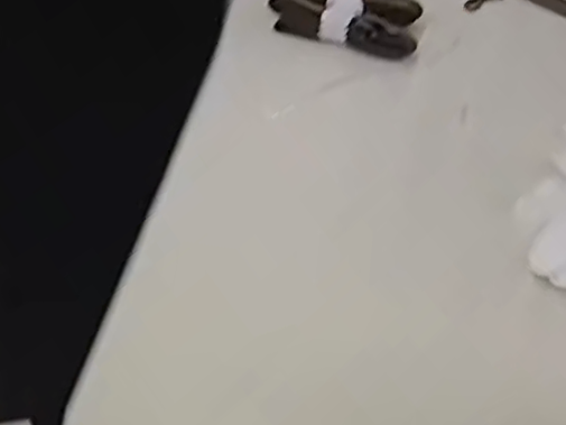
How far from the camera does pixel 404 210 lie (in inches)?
32.39

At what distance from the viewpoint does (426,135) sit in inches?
35.35

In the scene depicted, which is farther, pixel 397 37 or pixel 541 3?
pixel 541 3

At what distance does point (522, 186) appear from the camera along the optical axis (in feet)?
2.515

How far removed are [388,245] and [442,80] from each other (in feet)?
0.831

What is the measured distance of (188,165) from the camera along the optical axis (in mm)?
1004

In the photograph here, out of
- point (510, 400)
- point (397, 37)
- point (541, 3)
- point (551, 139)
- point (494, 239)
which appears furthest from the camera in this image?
point (541, 3)

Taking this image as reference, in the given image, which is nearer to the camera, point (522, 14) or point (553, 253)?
point (553, 253)

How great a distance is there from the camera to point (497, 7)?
1058 mm

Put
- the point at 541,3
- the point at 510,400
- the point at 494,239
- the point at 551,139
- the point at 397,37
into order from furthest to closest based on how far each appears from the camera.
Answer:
1. the point at 541,3
2. the point at 397,37
3. the point at 551,139
4. the point at 494,239
5. the point at 510,400

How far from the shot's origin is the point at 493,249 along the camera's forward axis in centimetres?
73.1

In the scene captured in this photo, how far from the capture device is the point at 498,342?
68.9cm

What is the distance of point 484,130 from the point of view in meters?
0.856

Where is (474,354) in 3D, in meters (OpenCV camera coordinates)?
(0.176, 0.131, 0.695)

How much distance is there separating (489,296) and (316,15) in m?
0.456

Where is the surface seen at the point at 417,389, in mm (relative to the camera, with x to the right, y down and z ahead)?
(123, 162, 695)

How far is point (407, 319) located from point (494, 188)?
17.1cm

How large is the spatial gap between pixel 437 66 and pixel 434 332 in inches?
14.65

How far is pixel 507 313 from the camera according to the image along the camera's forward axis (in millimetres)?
691

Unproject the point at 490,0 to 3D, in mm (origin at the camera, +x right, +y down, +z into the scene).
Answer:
(290, -296, 1059)

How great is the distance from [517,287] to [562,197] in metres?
0.115

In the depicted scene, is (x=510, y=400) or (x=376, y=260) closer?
(x=510, y=400)

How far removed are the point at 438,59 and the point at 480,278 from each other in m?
0.336
